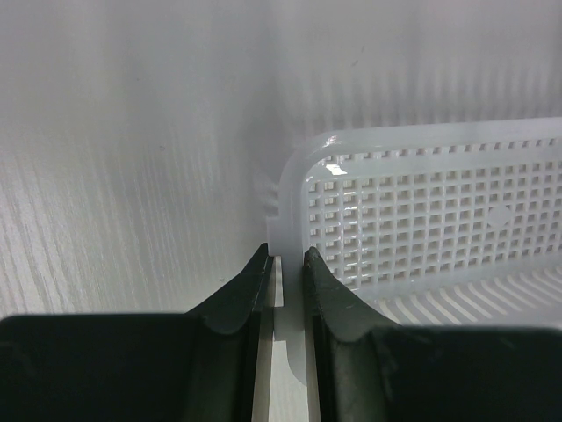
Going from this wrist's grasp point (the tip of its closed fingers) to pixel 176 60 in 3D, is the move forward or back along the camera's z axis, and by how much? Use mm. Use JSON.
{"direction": "back", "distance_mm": 20}

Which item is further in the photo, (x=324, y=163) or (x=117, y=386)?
(x=324, y=163)

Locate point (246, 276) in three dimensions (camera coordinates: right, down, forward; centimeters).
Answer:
(-1.2, 2.0, 10.6)

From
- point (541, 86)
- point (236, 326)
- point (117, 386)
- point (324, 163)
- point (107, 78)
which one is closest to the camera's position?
point (117, 386)

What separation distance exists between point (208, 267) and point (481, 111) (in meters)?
0.15

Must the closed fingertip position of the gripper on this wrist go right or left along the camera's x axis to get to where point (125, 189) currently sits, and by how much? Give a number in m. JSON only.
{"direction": "left", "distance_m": 0.065}

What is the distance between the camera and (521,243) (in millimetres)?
193

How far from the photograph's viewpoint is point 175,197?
14.1cm

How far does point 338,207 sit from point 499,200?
9.2 centimetres

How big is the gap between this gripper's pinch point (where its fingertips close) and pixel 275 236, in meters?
0.01

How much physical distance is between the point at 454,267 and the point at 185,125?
0.518 ft

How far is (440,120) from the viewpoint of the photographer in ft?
0.54

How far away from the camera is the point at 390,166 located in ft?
0.53

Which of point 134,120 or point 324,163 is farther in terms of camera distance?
point 324,163

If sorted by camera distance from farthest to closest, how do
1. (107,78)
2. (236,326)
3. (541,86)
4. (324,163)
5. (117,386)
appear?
1. (541,86)
2. (324,163)
3. (107,78)
4. (236,326)
5. (117,386)

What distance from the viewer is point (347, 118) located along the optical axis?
0.502 ft

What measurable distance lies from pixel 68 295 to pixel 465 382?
15.2 cm

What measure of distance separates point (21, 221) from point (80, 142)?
0.122ft

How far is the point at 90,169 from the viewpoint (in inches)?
5.14

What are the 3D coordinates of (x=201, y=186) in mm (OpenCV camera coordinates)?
(-35, -10, 143)

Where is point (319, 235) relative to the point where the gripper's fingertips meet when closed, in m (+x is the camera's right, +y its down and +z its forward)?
(0.015, -0.008, 0.012)

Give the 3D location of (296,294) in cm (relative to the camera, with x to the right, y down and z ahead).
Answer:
(0.4, 3.4, 14.1)

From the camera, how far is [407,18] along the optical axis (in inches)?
5.89

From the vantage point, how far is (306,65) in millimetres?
143

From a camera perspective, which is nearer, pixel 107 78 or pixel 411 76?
pixel 107 78

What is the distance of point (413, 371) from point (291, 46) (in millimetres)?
137

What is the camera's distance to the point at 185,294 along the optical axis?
0.15m
